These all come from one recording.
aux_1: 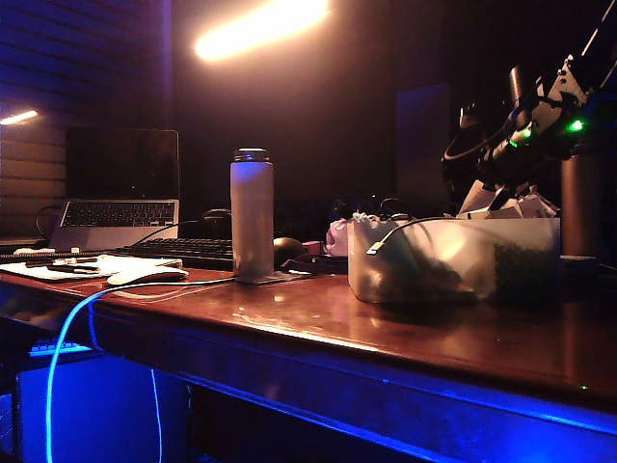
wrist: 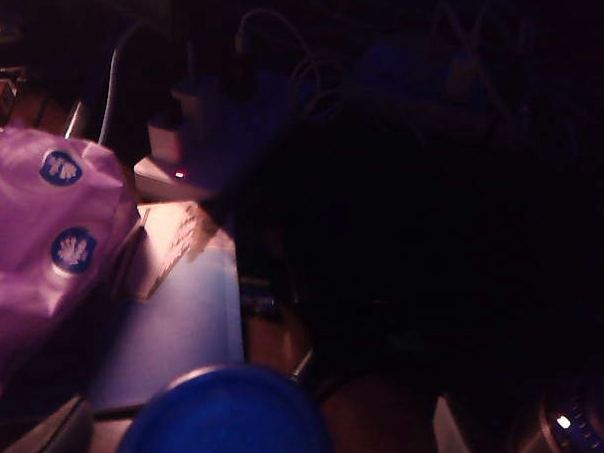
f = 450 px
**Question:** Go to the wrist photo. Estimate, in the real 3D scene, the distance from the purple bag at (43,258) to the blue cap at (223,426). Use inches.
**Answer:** ~7.2 inches

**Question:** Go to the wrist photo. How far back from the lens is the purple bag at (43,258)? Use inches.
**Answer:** ~9.1 inches

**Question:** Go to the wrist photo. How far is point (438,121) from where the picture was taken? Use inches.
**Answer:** ~18.8 inches

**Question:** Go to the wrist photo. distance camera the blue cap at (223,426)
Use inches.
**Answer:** ~3.5 inches

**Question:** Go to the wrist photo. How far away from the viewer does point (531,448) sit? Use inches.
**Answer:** ~7.6 inches

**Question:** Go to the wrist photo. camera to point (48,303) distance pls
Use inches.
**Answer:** ~8.6 inches

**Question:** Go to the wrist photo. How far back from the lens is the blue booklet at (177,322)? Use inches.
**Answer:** ~10.6 inches

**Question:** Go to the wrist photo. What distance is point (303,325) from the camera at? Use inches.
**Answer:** ~11.3 inches

